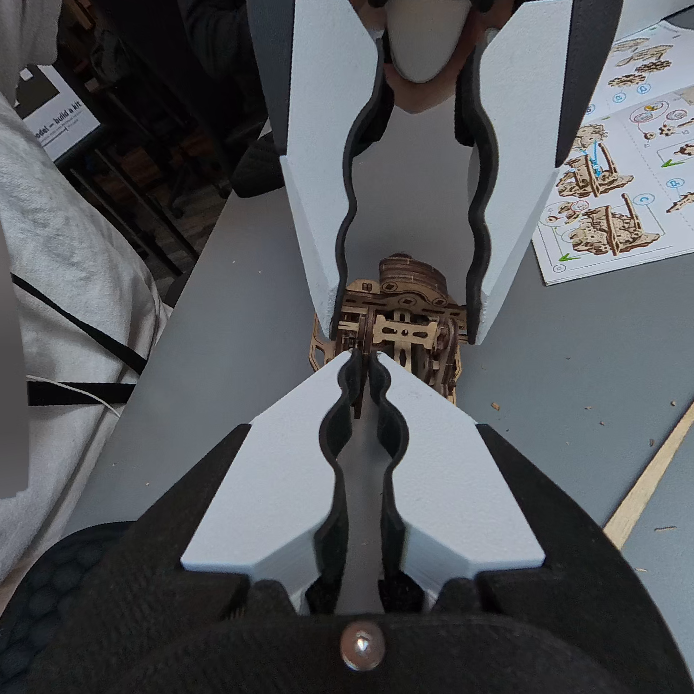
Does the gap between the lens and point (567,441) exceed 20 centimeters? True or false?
False.
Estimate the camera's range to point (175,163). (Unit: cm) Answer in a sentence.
The estimated depth of point (175,163) from the camera is 315.6 centimeters.
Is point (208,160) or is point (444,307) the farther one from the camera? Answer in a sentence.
Of the pair point (208,160) and point (444,307), the one farther out is point (208,160).
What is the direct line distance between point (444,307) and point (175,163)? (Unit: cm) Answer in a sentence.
The segment joining point (444,307) and point (175,163) has a length of 356.3 centimeters.
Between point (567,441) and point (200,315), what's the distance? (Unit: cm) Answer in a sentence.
The direct distance between point (567,441) and point (200,315) works out to 29.8 centimeters.
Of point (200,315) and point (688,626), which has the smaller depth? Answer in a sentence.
In this photo, of point (200,315) and point (688,626), the one closer to the camera is point (688,626).
